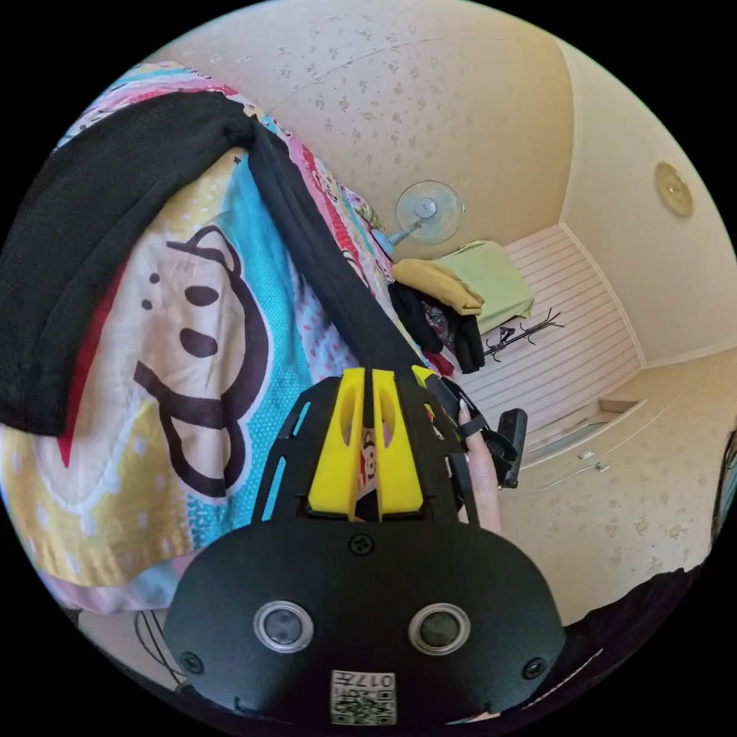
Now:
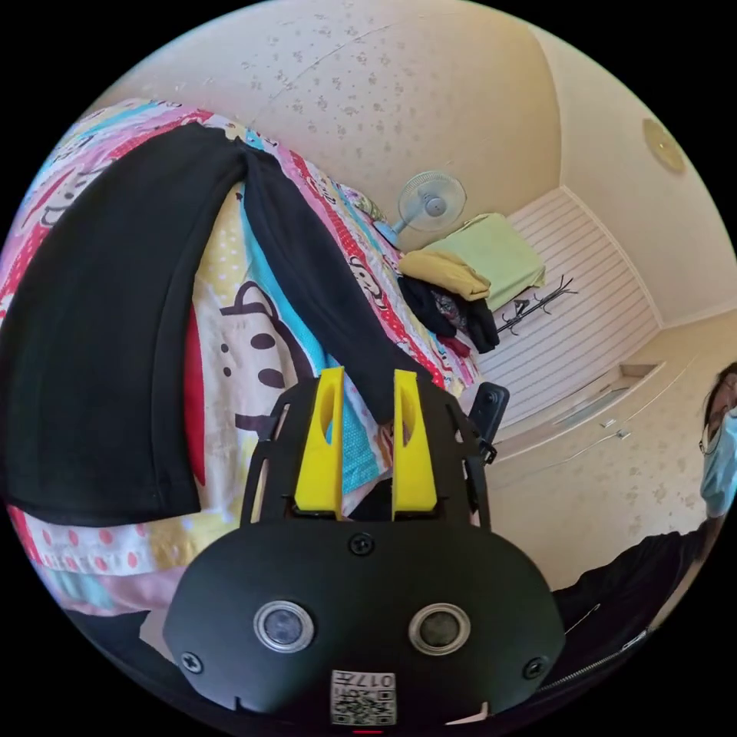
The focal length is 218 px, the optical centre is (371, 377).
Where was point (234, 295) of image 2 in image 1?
[191, 235]
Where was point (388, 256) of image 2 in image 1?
[382, 262]
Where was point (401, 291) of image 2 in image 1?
[390, 297]
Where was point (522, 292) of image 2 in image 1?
[508, 320]
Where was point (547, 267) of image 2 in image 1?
[536, 299]
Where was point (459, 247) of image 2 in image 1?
[453, 266]
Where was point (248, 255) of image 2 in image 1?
[224, 205]
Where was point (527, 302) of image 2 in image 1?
[512, 330]
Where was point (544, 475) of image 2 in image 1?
[518, 504]
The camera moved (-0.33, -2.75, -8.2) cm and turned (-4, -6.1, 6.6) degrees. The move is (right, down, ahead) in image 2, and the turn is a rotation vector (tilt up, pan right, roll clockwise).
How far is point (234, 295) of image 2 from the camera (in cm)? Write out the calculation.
In image 1: (191, 235)
Lens distortion: too large to triangulate
Depth ≈ 23.9 cm
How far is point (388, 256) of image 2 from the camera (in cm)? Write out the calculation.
In image 1: (382, 262)
Lens distortion: too large to triangulate
Depth ≈ 121.6 cm
